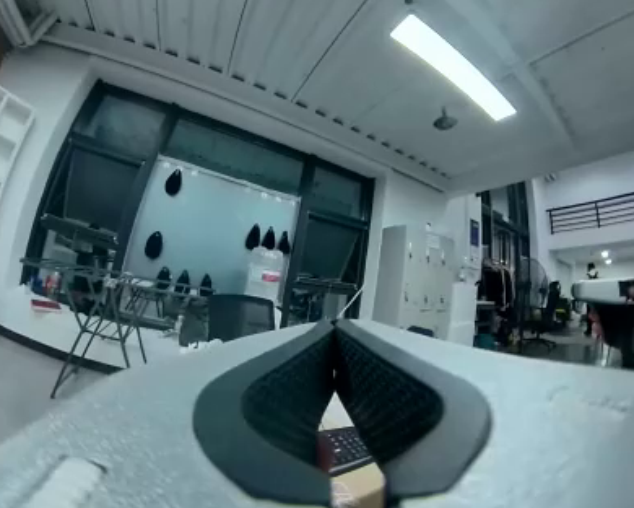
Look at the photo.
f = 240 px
how much further back is the spot at [475, 140] compared to the spot at [429, 77]
Use meters. A rough figure will do.
Answer: 0.7
how much further back is the spot at [275, 140] compared to the spot at [272, 74]
Use meters. A rough figure will do.
Answer: 0.8
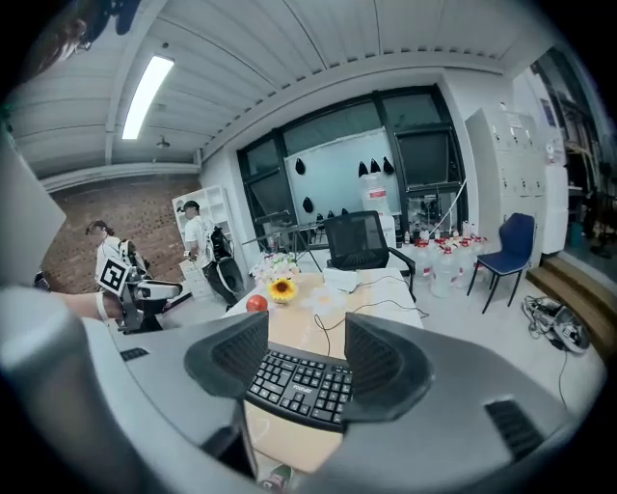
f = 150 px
how much further back is the spot at [295, 161] compared to the spot at [344, 286]
Use meters. A rough figure will do.
Answer: 1.7
how much further back is the spot at [335, 123] compared to the spot at [386, 309]
Use meters. A rough figure will do.
Answer: 1.5
